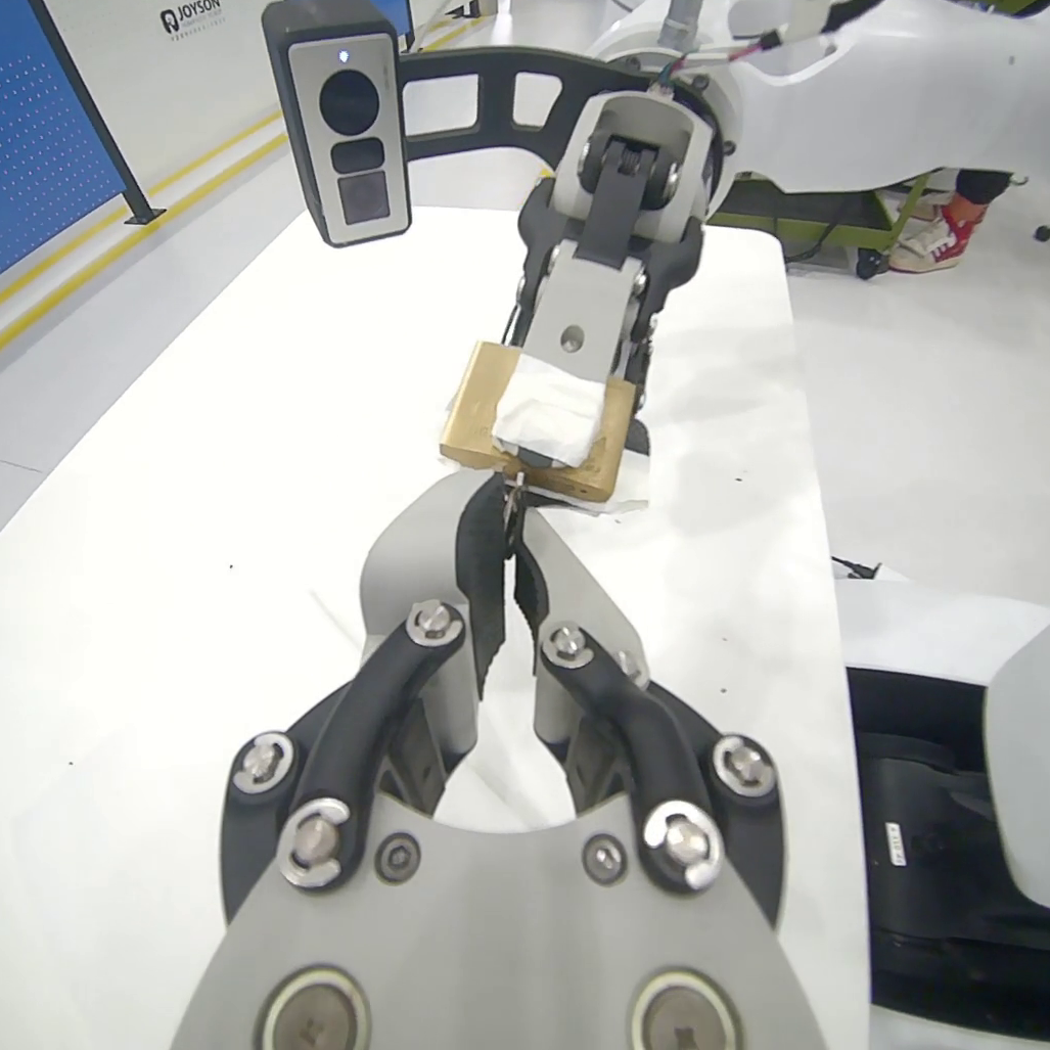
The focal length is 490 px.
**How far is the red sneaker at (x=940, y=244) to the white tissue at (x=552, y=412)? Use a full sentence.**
The distance separating the red sneaker at (x=940, y=244) and the white tissue at (x=552, y=412) is roughly 217.9 cm.

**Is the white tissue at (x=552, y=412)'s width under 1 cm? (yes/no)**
no

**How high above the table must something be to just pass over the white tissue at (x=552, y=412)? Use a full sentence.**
The top of the white tissue at (x=552, y=412) is 20.7 cm above the table.

